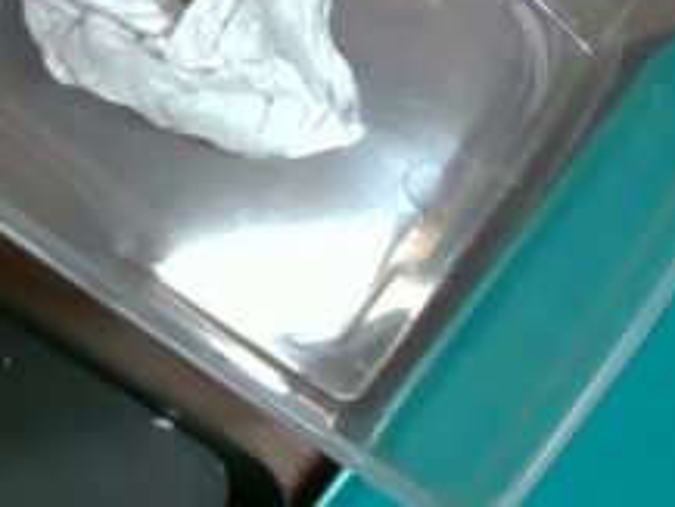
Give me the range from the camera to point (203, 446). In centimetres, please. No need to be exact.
34 cm.
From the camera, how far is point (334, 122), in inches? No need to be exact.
13 in.
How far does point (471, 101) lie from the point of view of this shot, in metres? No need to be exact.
0.36 m.
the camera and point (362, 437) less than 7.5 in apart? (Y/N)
N.
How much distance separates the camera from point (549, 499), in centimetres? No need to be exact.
38 cm.
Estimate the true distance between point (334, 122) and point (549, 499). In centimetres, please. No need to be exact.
16 cm.
